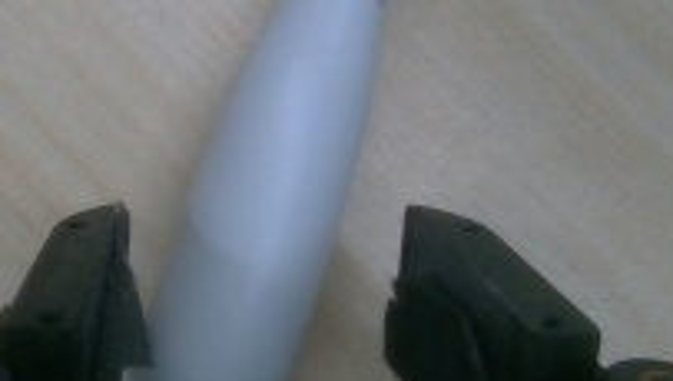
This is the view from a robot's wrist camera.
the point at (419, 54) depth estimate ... 5 in
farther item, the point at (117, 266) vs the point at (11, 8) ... the point at (11, 8)
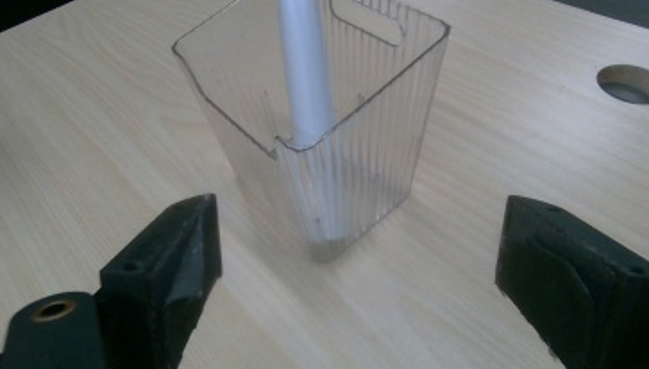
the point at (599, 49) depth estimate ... 13 in
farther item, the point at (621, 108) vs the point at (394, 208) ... the point at (621, 108)
